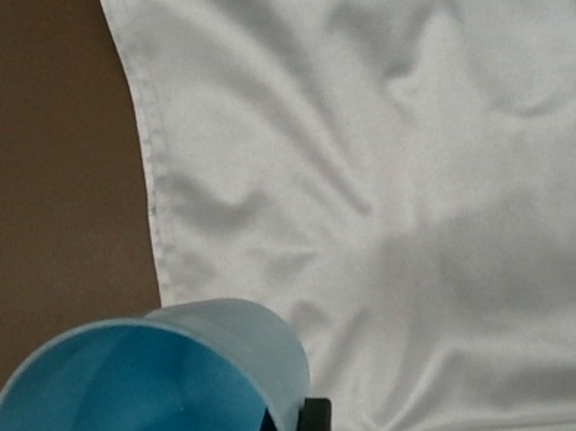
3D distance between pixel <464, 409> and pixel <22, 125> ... 34.1 cm.
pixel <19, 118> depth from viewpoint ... 39.5 cm.
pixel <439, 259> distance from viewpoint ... 34.9 cm.
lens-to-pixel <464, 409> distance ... 34.3 cm.
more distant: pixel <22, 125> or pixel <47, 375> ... Pixel <22, 125>.
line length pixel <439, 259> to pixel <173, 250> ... 17.1 cm.
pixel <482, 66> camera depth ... 34.4 cm.
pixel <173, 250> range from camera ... 37.8 cm.
